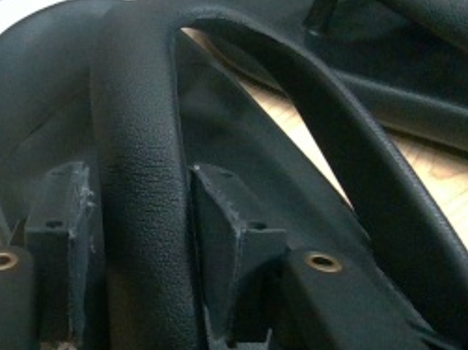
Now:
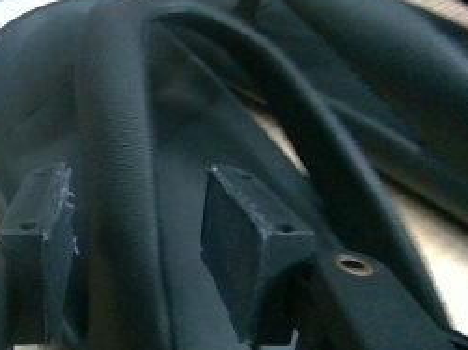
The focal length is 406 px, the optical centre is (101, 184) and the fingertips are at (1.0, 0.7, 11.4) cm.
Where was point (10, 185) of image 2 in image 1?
[15, 208]
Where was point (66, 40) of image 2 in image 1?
[76, 45]
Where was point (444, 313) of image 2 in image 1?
out of view
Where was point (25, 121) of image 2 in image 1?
[31, 138]
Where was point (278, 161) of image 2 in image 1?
[310, 177]
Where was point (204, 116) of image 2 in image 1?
[229, 129]
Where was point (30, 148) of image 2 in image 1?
[37, 166]
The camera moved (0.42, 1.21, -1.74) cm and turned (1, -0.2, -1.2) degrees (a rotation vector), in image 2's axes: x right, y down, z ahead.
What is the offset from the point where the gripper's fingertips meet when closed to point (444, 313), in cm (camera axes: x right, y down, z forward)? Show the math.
Same point in image 1: out of view, so can't triangulate
Depth: about 12.1 cm
Right of the camera: about 10.4 cm
Down from the camera: about 3.9 cm
Offset = (right, down, depth) - fingertips = (10.4, 3.9, 12.1) - (1.0, 0.7, 11.4) = (9.4, 3.2, 0.7) cm
Is that point where the fingertips would close? no
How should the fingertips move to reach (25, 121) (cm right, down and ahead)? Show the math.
Same point in image 1: (31, 138)
Lens distortion: small
Corrected for the turn = (31, 138) rotated by (-1, 0.2, 1.2) degrees = (33, 144)
Shift in y = 144 - 121 = 23 px
Pixels from centre = 144 - 184 = -40 px
Depth = (focal length * move down - pixels from centre * move ahead) / shift = (406 * 1.21 - (-40) * (-1.74)) / 23 = (491.26 - 69.6) / 23 = 421.66 / 23 = 18.3 cm
Right of the camera = (x - centre x) * depth / focal length = (25 - 101) * 18.3 / 406 = -3.4 cm
Down from the camera = (y - centre y) * depth / focal length = (121 - 184) * 18.3 / 406 = -2.8 cm
Offset = (right, down, depth) - fingertips = (-3.4, -2.8, 18.3) - (1.0, 0.7, 11.4) = (-4.4, -3.5, 6.9) cm
Is that point where the fingertips would close? no
